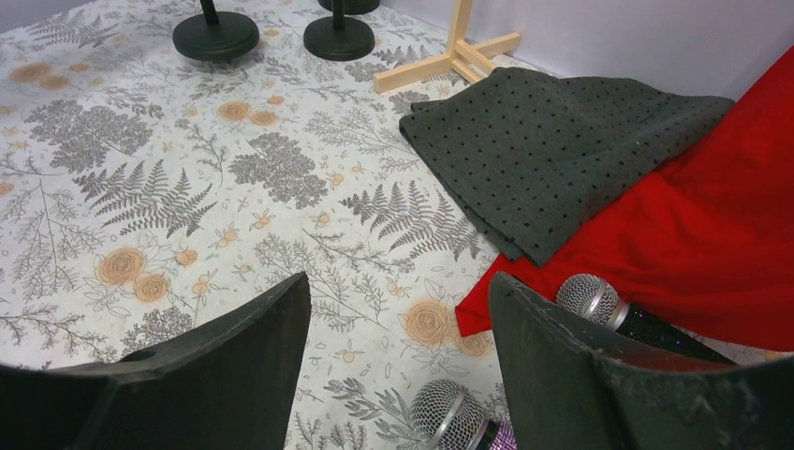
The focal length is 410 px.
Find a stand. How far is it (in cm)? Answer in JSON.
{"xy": [216, 37], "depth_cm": 54.1}
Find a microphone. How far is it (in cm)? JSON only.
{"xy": [450, 419], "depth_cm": 27.3}
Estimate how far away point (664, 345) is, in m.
0.327
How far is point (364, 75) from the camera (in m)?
0.584
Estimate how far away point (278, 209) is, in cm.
42.8
